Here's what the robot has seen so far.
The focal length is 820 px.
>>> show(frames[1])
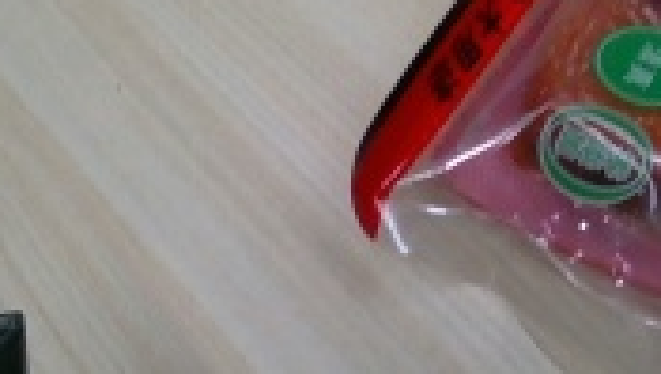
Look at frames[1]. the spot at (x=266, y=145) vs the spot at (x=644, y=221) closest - The spot at (x=644, y=221).
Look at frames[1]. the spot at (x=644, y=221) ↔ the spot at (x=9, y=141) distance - 4.7 in.
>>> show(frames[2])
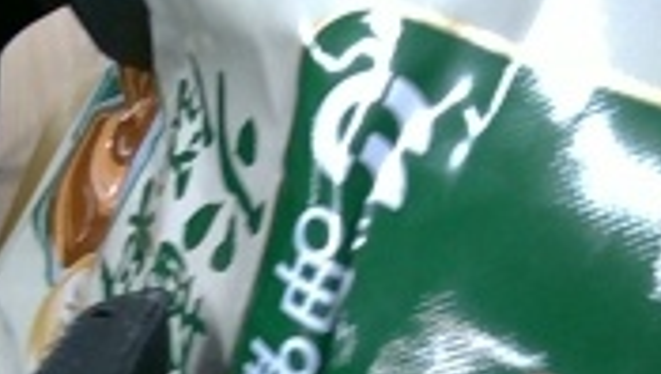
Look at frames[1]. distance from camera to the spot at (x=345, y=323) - 5.6 in.
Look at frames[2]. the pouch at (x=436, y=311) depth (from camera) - 3.2 in.
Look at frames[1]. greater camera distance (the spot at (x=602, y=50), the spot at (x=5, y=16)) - The spot at (x=5, y=16).
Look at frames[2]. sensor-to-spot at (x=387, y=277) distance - 3.3 in.
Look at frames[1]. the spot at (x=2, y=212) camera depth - 6.1 in.
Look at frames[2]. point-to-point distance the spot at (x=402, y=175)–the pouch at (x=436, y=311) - 0.6 in.
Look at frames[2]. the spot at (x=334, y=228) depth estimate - 3.5 in.
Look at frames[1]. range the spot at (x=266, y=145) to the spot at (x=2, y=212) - 2.1 in.
